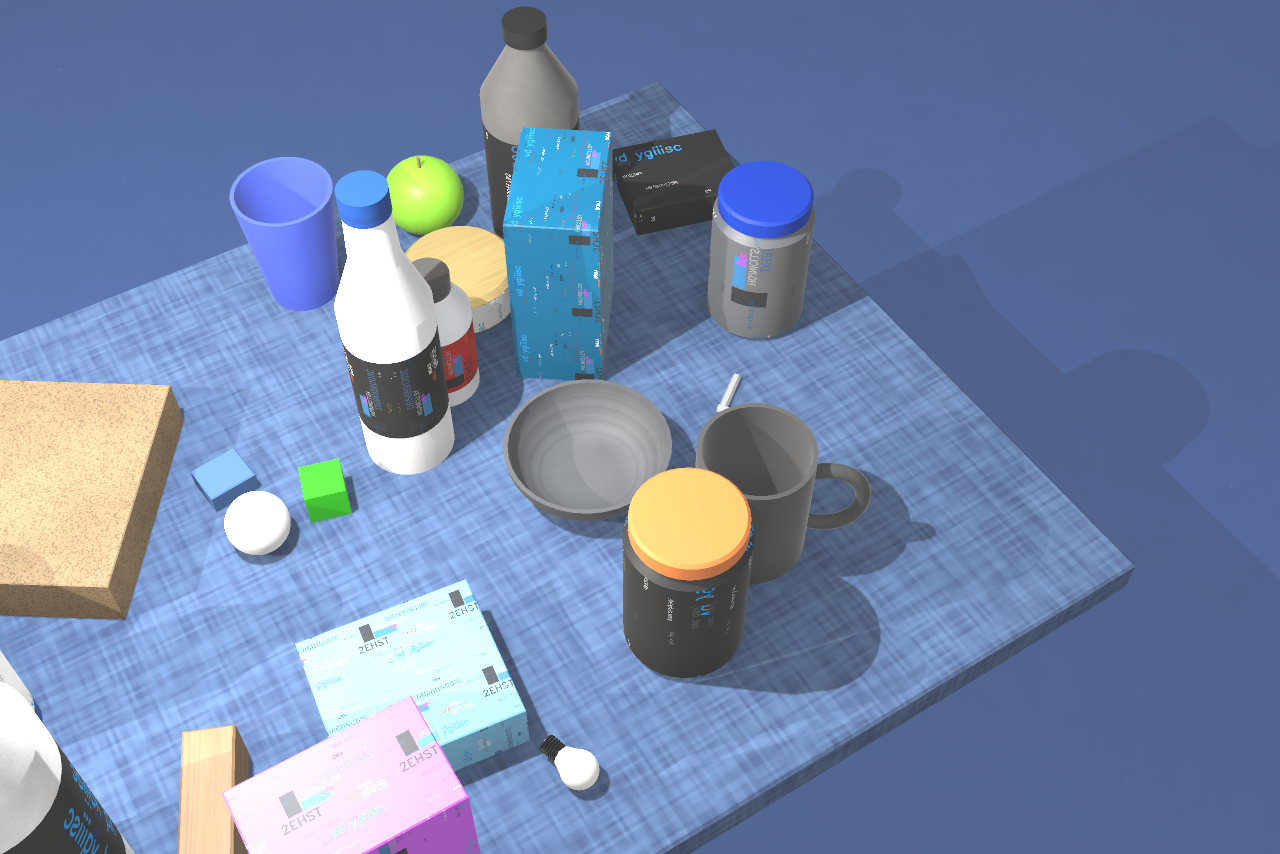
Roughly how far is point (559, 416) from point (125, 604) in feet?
0.995

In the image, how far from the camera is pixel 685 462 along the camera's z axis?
0.975m

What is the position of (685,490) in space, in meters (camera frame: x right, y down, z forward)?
(0.026, 0.036, 0.807)

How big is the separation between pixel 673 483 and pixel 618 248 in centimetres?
33.8

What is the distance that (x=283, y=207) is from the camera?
104.5 centimetres

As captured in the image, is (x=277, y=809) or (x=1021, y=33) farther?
(x=1021, y=33)

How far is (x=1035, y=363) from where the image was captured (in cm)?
184.4

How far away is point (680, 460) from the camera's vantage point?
976 mm

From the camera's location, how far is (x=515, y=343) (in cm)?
99.1

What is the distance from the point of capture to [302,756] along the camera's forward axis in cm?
65.8

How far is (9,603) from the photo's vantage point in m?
0.885

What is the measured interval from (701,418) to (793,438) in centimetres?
11.9

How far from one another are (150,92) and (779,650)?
165.2 centimetres

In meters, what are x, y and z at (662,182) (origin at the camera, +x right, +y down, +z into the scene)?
(0.017, -0.189, 1.107)

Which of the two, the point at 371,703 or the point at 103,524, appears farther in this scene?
the point at 103,524

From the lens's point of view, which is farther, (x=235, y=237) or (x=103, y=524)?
(x=235, y=237)

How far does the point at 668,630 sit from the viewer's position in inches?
32.51
